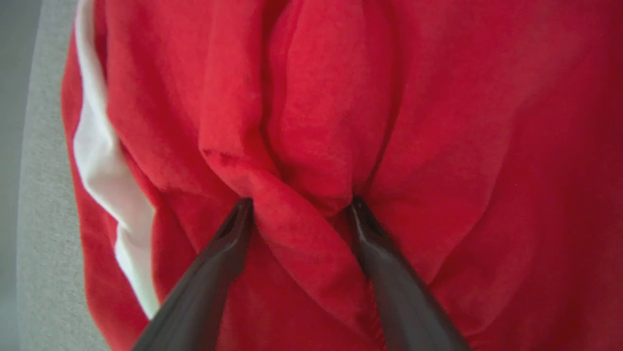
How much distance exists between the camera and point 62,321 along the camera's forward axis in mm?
137

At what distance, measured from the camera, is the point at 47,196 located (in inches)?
5.20

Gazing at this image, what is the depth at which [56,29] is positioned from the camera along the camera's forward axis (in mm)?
124

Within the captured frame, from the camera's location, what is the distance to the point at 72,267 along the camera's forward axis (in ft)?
0.44

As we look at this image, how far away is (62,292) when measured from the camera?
135mm

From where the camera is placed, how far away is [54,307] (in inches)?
5.38

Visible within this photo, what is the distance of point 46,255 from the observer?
0.13 meters

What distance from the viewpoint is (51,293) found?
0.447 feet

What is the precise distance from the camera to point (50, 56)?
12.4 centimetres
